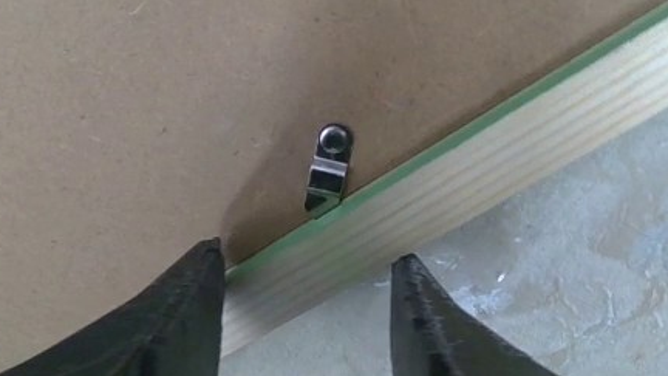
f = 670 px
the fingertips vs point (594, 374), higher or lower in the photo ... higher
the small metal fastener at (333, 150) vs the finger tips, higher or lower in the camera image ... higher
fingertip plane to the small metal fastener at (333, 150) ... 0.6 inches
